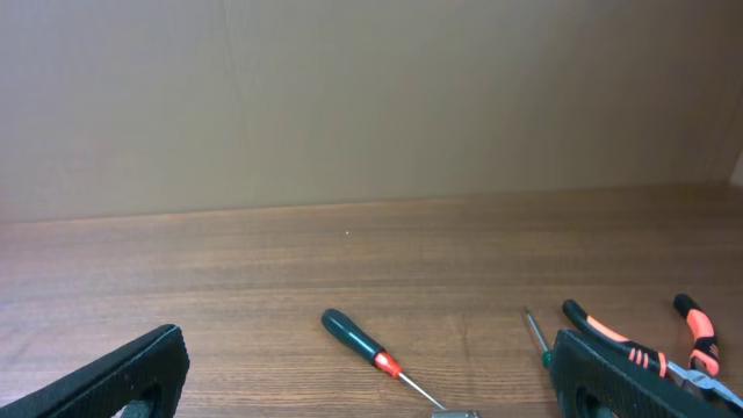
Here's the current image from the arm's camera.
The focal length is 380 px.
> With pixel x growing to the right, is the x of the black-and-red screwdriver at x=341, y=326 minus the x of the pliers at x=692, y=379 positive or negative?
negative
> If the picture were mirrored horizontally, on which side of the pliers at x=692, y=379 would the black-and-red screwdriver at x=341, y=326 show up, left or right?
right
